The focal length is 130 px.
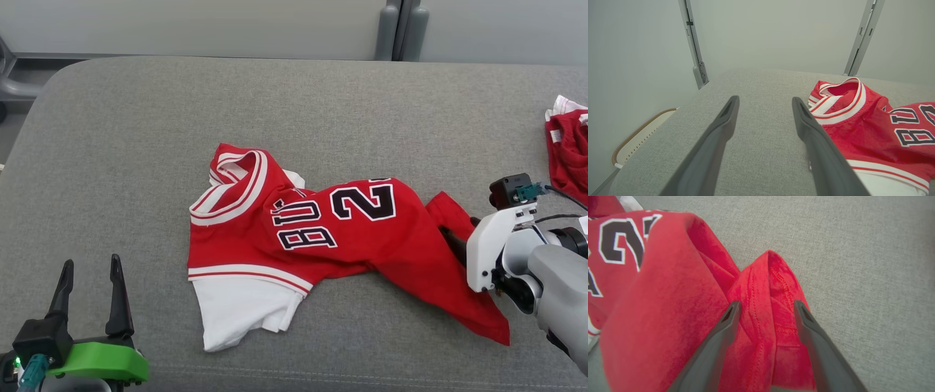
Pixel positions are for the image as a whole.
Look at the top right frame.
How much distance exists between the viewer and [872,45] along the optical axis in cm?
69.2

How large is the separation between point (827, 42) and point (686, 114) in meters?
0.769

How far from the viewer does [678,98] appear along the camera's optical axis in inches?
28.47

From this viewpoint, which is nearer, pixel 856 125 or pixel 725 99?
pixel 856 125

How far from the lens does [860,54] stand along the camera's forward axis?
0.727m

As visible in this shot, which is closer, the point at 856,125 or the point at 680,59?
the point at 856,125

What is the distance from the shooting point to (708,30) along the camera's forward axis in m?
0.825

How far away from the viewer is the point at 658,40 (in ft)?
1.866

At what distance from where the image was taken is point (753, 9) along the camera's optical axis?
0.722m

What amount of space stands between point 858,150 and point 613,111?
0.693 m

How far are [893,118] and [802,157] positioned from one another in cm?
14.6

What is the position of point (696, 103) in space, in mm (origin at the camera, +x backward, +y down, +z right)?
(-338, 24, -167)

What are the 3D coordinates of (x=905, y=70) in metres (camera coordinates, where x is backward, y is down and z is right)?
(-0.714, -0.135, 0.819)

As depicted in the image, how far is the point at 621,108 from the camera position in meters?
0.449

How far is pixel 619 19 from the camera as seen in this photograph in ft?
1.353

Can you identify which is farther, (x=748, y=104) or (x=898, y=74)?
(x=898, y=74)

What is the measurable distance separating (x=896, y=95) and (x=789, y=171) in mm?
377

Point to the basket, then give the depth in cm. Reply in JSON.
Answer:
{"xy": [634, 141], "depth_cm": 48.1}
